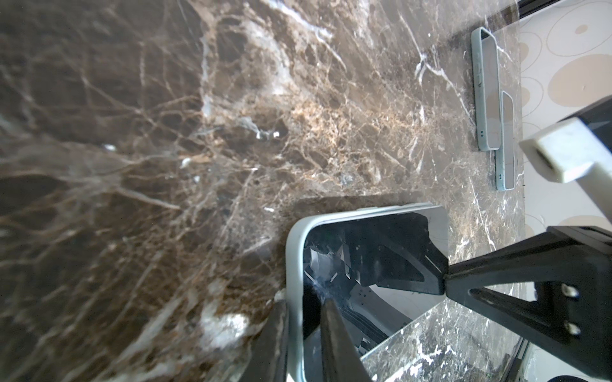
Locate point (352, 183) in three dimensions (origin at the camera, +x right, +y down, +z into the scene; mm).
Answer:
(30, -4, 131)

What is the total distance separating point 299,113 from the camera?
10.8 cm

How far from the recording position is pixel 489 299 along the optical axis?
15.8 centimetres

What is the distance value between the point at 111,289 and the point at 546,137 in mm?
224

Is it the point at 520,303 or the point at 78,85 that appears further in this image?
the point at 520,303

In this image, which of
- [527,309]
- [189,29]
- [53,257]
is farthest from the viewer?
[527,309]

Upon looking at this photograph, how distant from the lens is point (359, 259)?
0.112m

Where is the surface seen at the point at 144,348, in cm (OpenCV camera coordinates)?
(-5.1, 4.7, 6.8)

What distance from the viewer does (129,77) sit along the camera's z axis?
67 millimetres

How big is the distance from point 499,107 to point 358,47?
32.4 centimetres

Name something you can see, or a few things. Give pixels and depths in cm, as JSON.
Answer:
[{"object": "pale phone case", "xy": [293, 251], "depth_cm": 9.3}]

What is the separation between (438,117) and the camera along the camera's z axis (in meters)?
0.212

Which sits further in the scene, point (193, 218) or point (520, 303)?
point (520, 303)

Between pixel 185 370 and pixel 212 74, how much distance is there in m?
0.101

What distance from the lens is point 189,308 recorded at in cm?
7.6

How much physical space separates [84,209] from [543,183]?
80.5 cm

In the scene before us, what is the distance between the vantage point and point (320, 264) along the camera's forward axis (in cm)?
9.7

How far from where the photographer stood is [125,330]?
66mm
